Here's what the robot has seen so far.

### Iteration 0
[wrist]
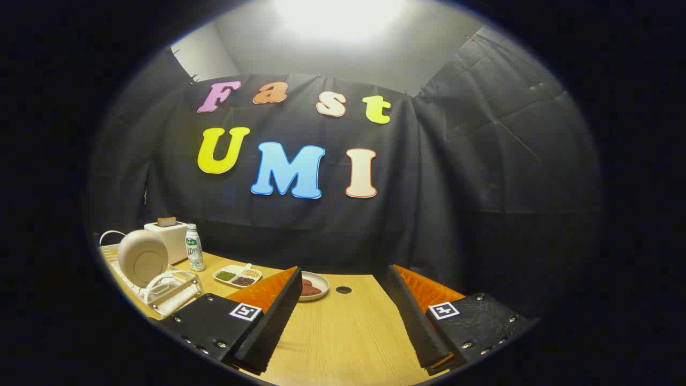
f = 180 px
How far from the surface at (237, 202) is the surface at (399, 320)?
around 84.4cm


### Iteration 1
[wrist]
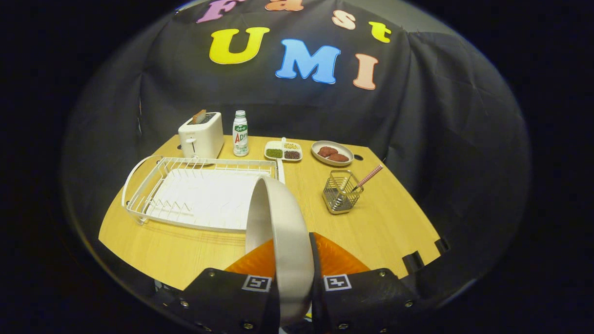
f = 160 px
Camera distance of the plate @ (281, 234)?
around 9.2cm

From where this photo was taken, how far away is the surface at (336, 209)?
around 39.4cm

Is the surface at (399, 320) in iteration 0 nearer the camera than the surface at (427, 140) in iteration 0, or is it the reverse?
the surface at (399, 320) in iteration 0

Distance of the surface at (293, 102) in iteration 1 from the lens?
around 82.4cm

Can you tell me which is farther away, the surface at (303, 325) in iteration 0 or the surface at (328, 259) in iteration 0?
the surface at (328, 259) in iteration 0

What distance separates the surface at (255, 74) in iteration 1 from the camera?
around 68.0cm

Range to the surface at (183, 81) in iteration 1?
around 56.7cm

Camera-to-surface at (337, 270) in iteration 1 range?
around 7.6cm

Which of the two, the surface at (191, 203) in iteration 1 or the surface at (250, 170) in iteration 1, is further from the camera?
the surface at (250, 170) in iteration 1

